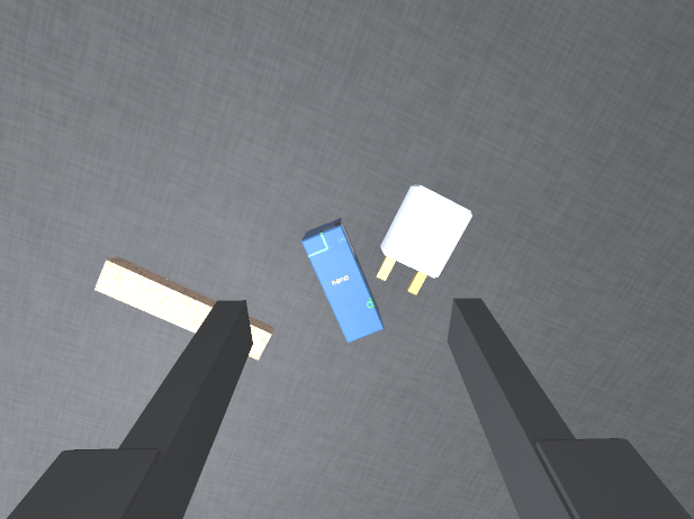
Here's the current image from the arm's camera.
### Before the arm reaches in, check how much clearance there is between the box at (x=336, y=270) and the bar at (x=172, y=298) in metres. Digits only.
0.045

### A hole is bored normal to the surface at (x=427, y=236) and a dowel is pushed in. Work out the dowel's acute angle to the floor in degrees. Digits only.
90

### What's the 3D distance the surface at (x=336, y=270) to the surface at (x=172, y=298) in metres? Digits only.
0.104

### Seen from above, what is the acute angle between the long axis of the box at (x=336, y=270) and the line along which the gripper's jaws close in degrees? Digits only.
68

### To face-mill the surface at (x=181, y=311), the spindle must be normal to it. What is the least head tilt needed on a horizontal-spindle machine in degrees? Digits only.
90

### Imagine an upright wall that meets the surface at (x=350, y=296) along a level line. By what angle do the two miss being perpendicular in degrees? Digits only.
0

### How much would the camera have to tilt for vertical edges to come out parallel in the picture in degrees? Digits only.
76

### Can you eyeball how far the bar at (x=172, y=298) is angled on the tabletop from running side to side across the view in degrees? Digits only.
28

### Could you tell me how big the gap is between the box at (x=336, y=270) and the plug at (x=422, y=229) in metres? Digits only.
0.007

